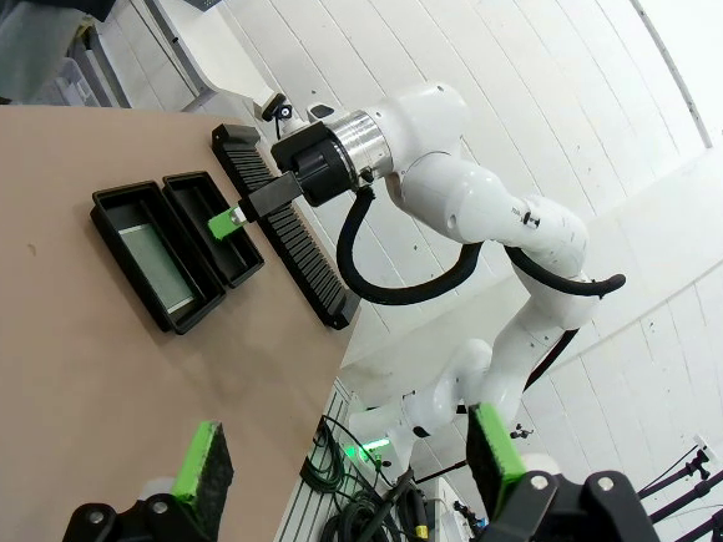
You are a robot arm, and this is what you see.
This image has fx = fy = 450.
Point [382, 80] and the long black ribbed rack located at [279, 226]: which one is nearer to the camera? The long black ribbed rack located at [279, 226].
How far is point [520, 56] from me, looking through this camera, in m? ~1.754 m.
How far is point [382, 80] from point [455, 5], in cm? ~49.4 cm.
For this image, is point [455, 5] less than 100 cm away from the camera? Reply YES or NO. NO.
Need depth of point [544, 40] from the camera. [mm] ~1715 mm.
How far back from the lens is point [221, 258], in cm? ~66.6 cm.
